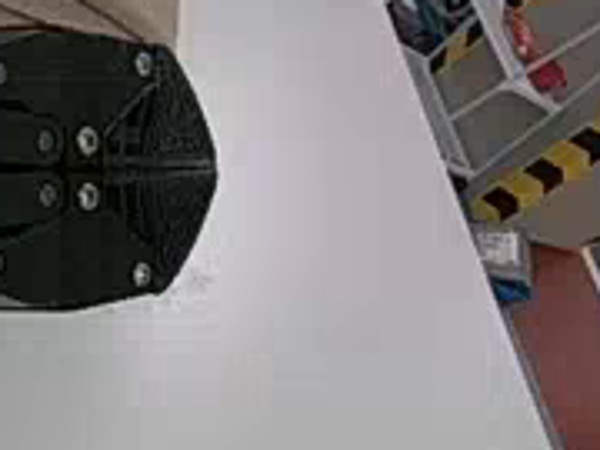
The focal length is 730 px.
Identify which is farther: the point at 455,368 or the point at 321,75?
the point at 321,75

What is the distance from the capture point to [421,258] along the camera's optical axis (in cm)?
55.4

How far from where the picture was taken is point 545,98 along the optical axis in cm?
215.4

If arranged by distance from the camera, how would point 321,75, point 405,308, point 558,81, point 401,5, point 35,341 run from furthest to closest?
point 401,5 → point 558,81 → point 321,75 → point 405,308 → point 35,341

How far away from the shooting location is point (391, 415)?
1.453 feet

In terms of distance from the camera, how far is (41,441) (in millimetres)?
312

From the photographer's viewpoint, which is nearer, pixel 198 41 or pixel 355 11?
pixel 198 41

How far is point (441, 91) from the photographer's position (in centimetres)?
265.6

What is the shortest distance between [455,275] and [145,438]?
0.30 meters

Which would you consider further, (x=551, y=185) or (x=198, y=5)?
(x=551, y=185)

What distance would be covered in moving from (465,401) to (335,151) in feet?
0.67

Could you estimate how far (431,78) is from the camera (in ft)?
8.72

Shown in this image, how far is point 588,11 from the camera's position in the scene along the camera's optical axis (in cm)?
224.9

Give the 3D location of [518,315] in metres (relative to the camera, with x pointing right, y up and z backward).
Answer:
(0.732, -0.306, -2.372)

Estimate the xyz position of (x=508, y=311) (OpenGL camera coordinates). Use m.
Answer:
(0.686, -0.289, -2.334)

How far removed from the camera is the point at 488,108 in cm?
246.7

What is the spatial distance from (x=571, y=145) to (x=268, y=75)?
6.285 ft

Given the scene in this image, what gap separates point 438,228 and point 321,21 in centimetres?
21.5

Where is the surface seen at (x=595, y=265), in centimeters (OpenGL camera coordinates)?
(132.6, -19.0, -310.7)

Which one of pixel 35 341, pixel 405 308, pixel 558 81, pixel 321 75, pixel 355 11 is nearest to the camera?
pixel 35 341

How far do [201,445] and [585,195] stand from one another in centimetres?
239.3

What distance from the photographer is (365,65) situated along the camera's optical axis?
2.157 ft

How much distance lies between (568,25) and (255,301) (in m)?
2.21
